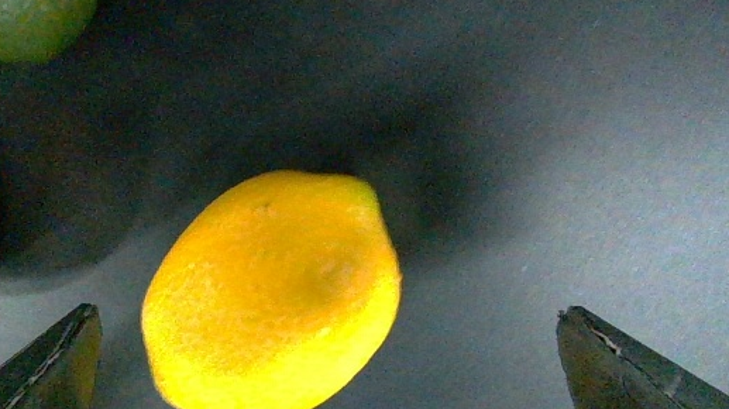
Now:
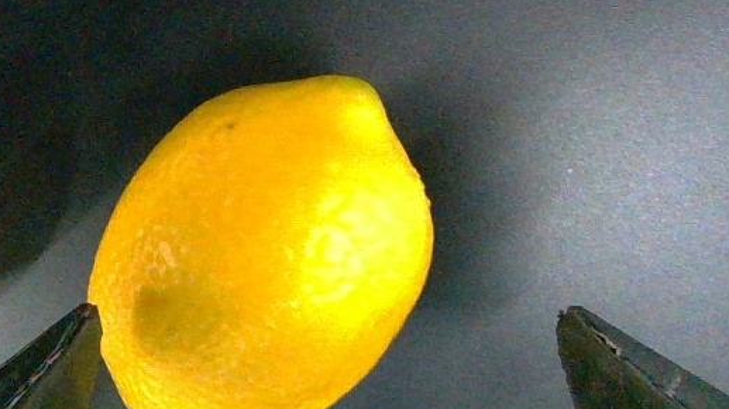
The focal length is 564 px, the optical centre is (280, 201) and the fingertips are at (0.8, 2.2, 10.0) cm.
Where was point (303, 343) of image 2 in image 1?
[291, 362]
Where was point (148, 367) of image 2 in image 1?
[178, 361]
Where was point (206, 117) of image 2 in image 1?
[251, 193]
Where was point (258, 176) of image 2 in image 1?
[280, 244]
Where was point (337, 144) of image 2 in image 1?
[338, 229]
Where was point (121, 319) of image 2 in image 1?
[171, 322]
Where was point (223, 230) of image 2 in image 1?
[249, 277]
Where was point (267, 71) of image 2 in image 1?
[305, 154]
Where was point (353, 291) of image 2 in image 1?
[330, 332]
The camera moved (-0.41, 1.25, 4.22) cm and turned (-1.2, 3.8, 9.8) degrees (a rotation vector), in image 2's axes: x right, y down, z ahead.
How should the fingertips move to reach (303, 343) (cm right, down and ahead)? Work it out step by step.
Match in image 1: (291, 362)
Lens distortion: small
Corrected for the turn = (291, 362) rotated by (1.2, -3.8, -9.8) degrees = (280, 348)
Shift in x = 280 - 303 = -23 px
Pixels from centre = 280 - 280 = 0 px
Depth = (focal length * move right - pixels from centre * move ahead) / shift = (564 * (-0.41) - 0 * 4.22) / (-23) = (-231.24 - 0) / (-23) = -231.24 / (-23) = 10.1 cm
Right of the camera = (x - centre x) * depth / focal length = (303 - 280) * 10.1 / 564 = 0.4 cm
Down from the camera = (y - centre y) * depth / focal length = (343 - 201) * 10.1 / 564 = 2.5 cm
Offset = (right, down, depth) - fingertips = (0.4, 2.5, 10.1) - (0.8, 2.2, 10.0) = (-0.4, 0.3, 0.1) cm
Between the fingers? yes
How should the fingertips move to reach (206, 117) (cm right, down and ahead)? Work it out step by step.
Match in image 1: (251, 193)
Lens distortion: small
Corrected for the turn = (251, 193) rotated by (1.2, -3.8, -9.8) degrees = (212, 189)
Shift in y = 189 - 117 = 72 px
Pixels from centre = 189 - 201 = -12 px
Depth = (focal length * move down - pixels from centre * move ahead) / shift = (564 * 1.25 - (-12) * 4.22) / 72 = (705 - (-50.64)) / 72 = 755.64 / 72 = 10.5 cm
Right of the camera = (x - centre x) * depth / focal length = (206 - 280) * 10.5 / 564 = -1.4 cm
Down from the camera = (y - centre y) * depth / focal length = (117 - 201) * 10.5 / 564 = -1.6 cm
Offset = (right, down, depth) - fingertips = (-1.4, -1.6, 10.5) - (0.8, 2.2, 10.0) = (-2.2, -3.8, 0.5) cm
Between the fingers? no
